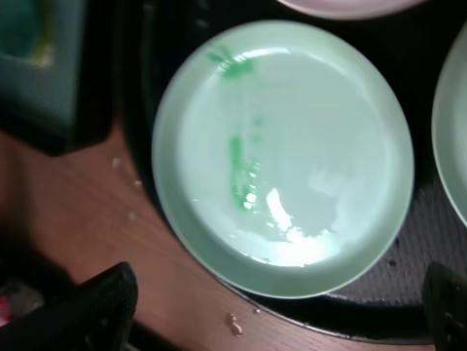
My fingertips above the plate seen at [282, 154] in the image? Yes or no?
No.

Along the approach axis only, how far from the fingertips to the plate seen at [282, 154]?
About 5.6 inches along the axis.

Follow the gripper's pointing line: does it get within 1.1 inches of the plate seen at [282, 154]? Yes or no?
Yes

